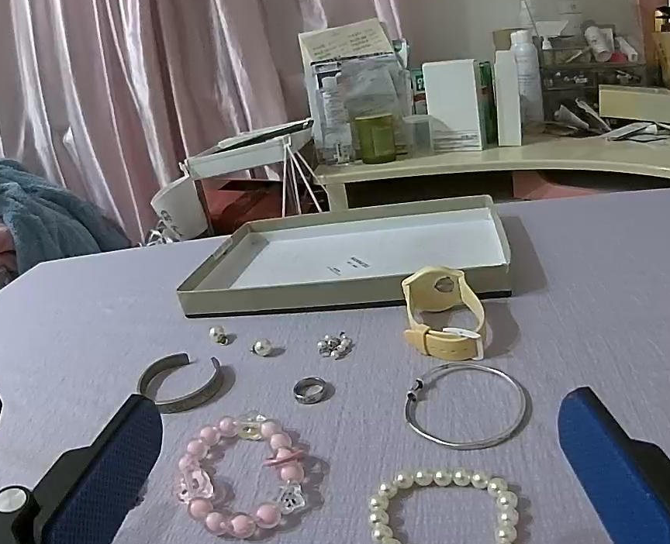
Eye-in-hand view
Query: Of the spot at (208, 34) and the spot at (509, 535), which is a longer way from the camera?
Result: The spot at (208, 34)
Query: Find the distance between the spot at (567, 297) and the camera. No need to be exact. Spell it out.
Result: Thirty-four centimetres
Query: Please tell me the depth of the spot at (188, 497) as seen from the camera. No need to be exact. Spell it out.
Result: Twenty-three centimetres
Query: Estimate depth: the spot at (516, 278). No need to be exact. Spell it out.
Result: Thirty-nine centimetres
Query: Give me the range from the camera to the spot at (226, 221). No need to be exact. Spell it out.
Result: Ninety-five centimetres
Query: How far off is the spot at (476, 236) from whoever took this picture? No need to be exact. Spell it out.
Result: Forty-eight centimetres
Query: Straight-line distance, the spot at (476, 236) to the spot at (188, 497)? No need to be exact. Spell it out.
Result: Thirty-seven centimetres
